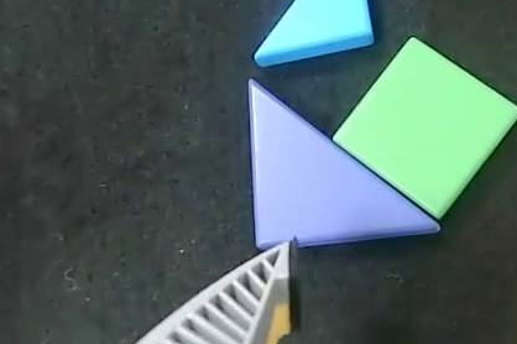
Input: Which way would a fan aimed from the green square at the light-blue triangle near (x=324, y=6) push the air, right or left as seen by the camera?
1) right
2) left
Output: 2)
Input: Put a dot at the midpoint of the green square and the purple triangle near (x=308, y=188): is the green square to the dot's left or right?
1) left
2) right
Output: 2)
